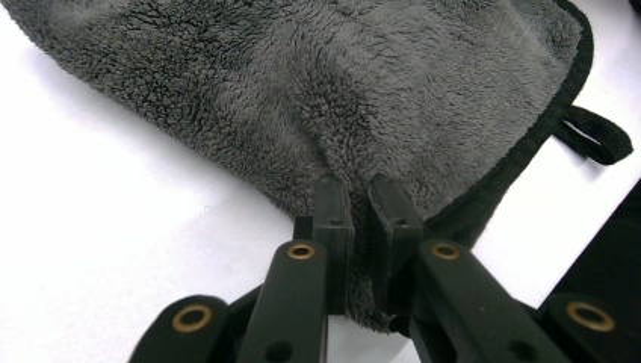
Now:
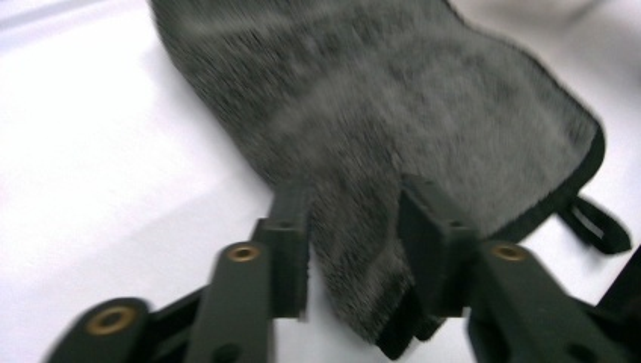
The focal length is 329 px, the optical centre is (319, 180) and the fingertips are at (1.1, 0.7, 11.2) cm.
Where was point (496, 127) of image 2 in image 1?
[470, 53]
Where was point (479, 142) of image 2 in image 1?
[454, 76]
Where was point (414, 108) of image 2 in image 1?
[376, 48]
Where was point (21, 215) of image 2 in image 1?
out of view
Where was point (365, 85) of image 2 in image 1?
[312, 33]
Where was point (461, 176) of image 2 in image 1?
[439, 121]
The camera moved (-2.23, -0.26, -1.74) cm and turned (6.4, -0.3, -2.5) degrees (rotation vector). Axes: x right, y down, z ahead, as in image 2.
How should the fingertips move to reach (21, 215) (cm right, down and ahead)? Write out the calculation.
Same point in image 1: out of view, so can't triangulate
Depth by eye ≈ 12.3 cm
Right of the camera ≈ -11.3 cm
Down from the camera ≈ 1.3 cm
From the fingertips = (right, down, depth) - fingertips = (-11.3, 1.3, 12.3) - (1.1, 0.7, 11.2) = (-12.4, 0.6, 1.1) cm
Between the fingers? no
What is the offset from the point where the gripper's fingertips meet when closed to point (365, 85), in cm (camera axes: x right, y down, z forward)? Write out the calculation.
Same point in image 1: (312, 33)
Lens distortion: small
Corrected for the turn = (312, 33) rotated by (-6.4, 0.3, 2.5) degrees = (319, 75)
Shift in x = 319 - 365 = -46 px
Pixels from centre = 319 - 319 = 0 px
Depth = (focal length × move right - pixels from centre × move ahead) / shift = (329 × (-2.23) - 0 × (-1.74)) / (-46) = (-733.67 - 0) / (-46) = -733.67 / (-46) = 15.9 cm
Right of the camera = (x - centre x) × depth / focal length = (365 - 319) × 15.9 / 329 = 2.2 cm
Down from the camera = (y - centre y) × depth / focal length = (85 - 180) × 15.9 / 329 = -4.6 cm
From the fingertips = (right, down, depth) - fingertips = (2.2, -4.6, 15.9) - (1.1, 0.7, 11.2) = (1.1, -5.3, 4.7) cm
Between the fingers? no
